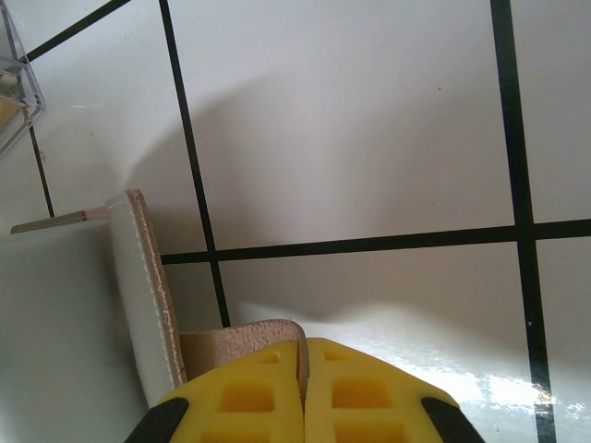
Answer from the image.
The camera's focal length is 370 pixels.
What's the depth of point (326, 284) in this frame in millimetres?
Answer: About 115 millimetres
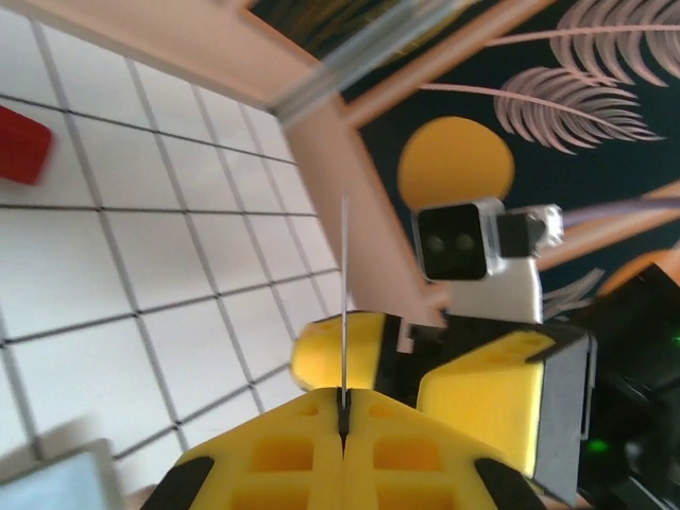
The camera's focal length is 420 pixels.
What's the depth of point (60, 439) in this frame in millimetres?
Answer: About 273 millimetres
